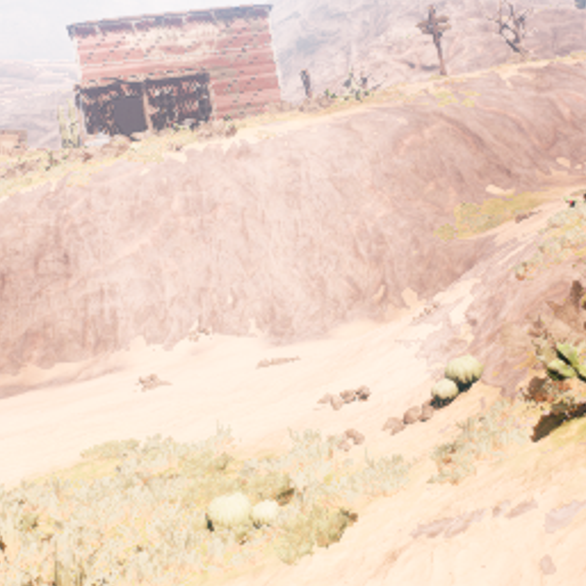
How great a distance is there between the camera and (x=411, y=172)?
1977 cm

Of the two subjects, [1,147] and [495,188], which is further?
[1,147]

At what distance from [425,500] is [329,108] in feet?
68.1

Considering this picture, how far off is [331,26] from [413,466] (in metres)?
65.4

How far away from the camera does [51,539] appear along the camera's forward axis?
6343 mm

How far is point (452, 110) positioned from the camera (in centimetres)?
2160

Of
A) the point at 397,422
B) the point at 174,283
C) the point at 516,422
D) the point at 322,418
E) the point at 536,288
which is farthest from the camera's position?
the point at 174,283

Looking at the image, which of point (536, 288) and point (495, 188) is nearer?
point (536, 288)

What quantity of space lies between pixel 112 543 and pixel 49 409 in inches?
310

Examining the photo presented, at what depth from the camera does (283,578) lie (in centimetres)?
493

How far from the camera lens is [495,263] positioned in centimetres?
1141

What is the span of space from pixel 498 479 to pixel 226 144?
1784 cm

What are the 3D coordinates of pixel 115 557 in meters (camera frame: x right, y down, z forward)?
(-1.26, 1.81, 5.67)

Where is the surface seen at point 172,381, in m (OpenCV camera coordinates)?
(-2.16, 1.47, 13.66)

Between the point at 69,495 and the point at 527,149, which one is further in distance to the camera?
the point at 527,149

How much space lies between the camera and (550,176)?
18.7 meters

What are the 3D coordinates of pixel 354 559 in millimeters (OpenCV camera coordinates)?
(369, 1523, 4690)

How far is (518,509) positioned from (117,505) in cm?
391

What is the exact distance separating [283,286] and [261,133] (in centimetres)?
629

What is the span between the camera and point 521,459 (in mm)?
4788

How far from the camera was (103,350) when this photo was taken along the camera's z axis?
17349 mm

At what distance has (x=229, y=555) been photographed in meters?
5.64

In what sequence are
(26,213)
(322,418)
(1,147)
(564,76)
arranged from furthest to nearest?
(1,147) → (564,76) → (26,213) → (322,418)
